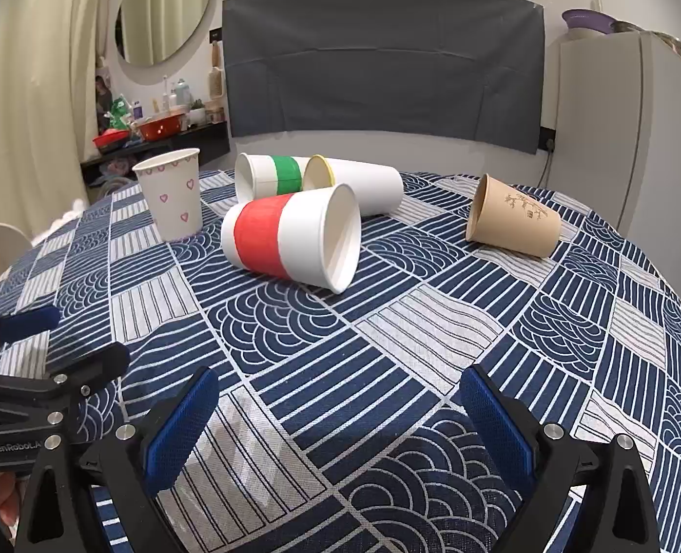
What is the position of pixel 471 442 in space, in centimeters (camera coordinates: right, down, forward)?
(6.3, 7.8, 11.7)

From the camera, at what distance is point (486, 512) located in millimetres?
86

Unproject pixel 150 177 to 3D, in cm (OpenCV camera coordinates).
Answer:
(-18.3, -9.8, 23.7)

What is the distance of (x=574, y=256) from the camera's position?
26.6 cm

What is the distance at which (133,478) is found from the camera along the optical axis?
45 millimetres

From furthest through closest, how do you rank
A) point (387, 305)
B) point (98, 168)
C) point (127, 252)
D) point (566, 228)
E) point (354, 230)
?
point (98, 168), point (566, 228), point (127, 252), point (354, 230), point (387, 305)

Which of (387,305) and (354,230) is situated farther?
(354,230)

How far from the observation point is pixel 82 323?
0.583ft

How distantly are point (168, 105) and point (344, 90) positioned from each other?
742mm

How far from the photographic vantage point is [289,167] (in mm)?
322

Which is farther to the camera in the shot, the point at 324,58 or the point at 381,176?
the point at 324,58

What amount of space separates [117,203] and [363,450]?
22.76 inches

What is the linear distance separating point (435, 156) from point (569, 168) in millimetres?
485

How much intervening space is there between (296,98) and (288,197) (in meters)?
0.936

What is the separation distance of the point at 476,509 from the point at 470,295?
0.153m

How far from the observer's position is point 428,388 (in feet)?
0.478

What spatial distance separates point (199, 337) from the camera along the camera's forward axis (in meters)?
0.175

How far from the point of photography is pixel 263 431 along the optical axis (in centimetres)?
12.5

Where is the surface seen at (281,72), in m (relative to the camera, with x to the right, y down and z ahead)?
(-0.206, -0.726, 0.872)

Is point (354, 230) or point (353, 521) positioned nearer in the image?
point (353, 521)

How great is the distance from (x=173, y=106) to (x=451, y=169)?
1117 mm

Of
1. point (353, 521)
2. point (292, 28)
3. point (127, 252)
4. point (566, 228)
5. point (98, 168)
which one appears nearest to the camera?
point (353, 521)

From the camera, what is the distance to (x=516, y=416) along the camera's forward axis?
0.072 metres
